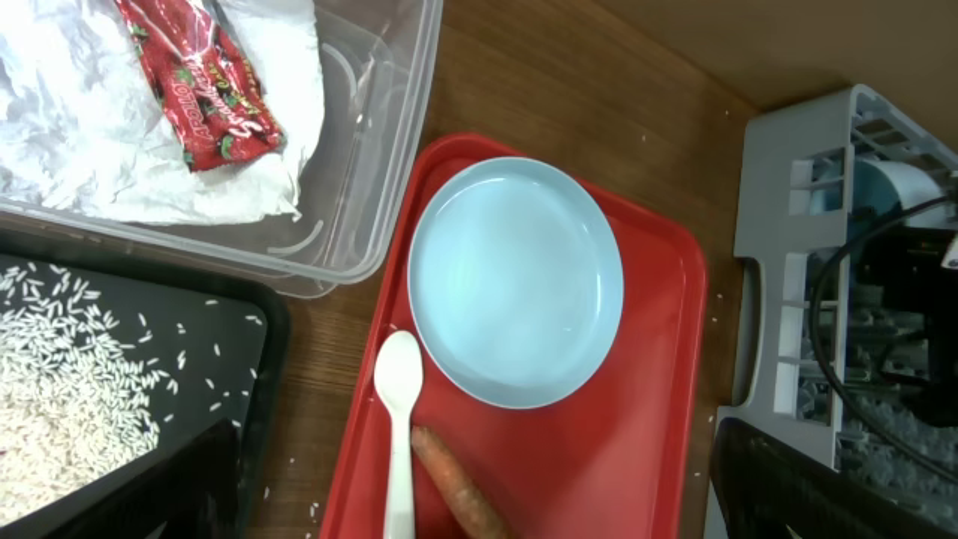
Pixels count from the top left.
Right now, the carrot is 25 centimetres from the gripper tips.
Measured sideways from the fingers, the position of the white spoon is 5 centimetres to the left.
Measured against the claw, the bowl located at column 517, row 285 lies right.
For the fingertips to be even with the bowl, the arm must advance 26 centimetres.
